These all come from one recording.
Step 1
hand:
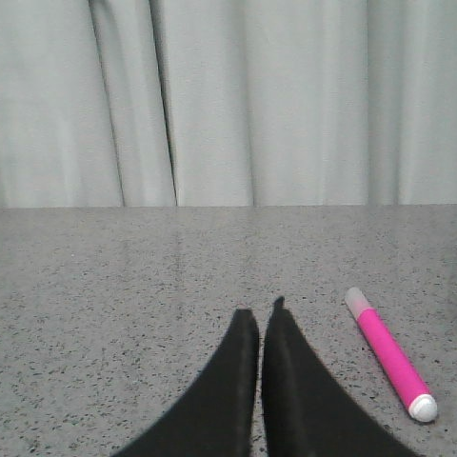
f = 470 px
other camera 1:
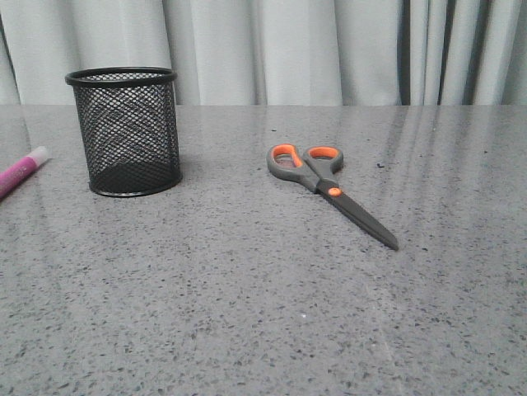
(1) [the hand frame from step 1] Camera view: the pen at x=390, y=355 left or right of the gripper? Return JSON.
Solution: {"estimate": "right"}
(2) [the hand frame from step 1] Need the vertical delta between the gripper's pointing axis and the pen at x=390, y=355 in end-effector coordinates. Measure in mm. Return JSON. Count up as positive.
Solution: {"up_mm": -110}
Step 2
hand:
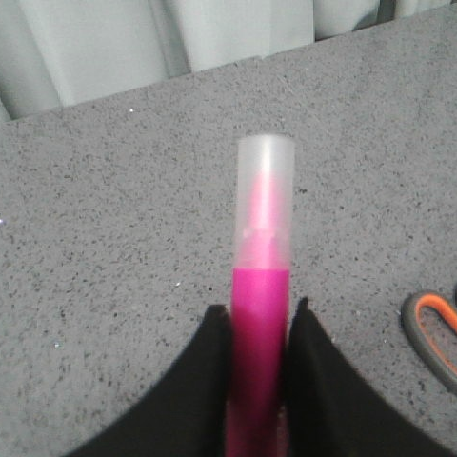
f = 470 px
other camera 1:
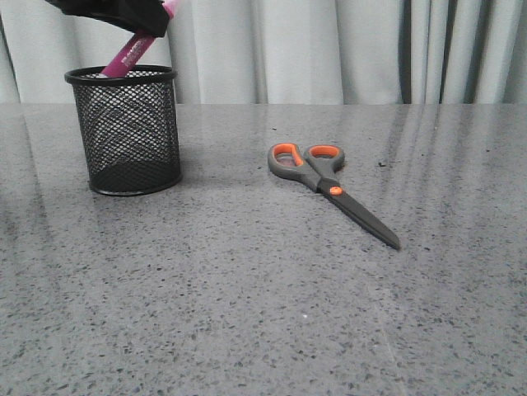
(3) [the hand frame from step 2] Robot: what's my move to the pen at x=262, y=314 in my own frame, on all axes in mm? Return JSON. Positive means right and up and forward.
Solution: {"right_mm": 0, "up_mm": 13, "forward_mm": -8}
